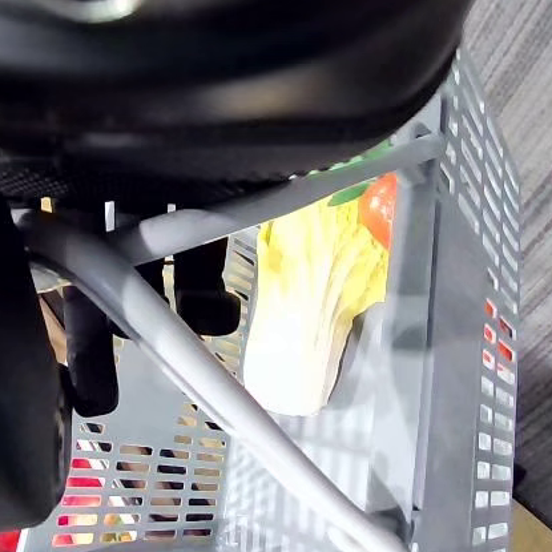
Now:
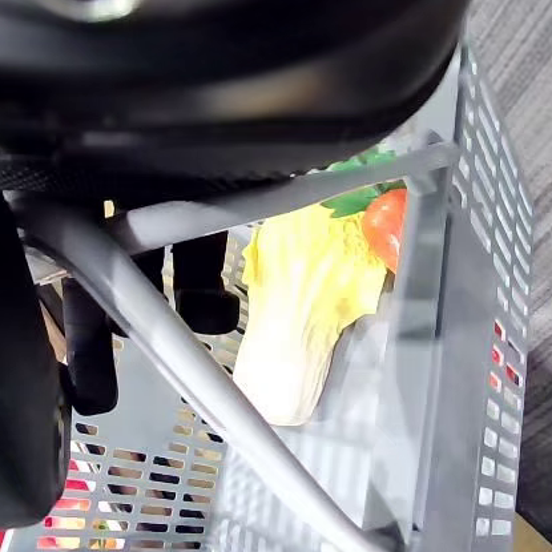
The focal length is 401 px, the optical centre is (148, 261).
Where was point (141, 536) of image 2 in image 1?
[153, 527]
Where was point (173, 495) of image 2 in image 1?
[181, 485]
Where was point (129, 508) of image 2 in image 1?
[140, 501]
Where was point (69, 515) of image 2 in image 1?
[82, 512]
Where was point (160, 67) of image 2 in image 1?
on the gripper
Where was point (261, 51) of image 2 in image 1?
on the gripper
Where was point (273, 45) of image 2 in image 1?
on the gripper
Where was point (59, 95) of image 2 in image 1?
on the gripper
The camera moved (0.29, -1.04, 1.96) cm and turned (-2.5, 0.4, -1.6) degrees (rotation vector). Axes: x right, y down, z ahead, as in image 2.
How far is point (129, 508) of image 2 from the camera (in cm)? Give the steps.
Match in image 1: (140, 501)
Lens distortion: small
Without the rotation = (140, 501) rotated by (2.5, -0.4, 1.6) degrees = (131, 478)
Shift in y = 478 - 508 = -30 px
Pixels from centre = 478 - 261 = 217 px
Depth = (focal length × move down - pixels from centre × move ahead) / shift = (401 × (-1.04) - 217 × 1.96) / (-30) = (-417.04 - 425.32) / (-30) = -842.36 / (-30) = 28.1 cm
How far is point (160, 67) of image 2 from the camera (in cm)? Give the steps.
Match in image 1: it moves with the camera, so can't triangulate
Depth by eye ≈ 4.3 cm
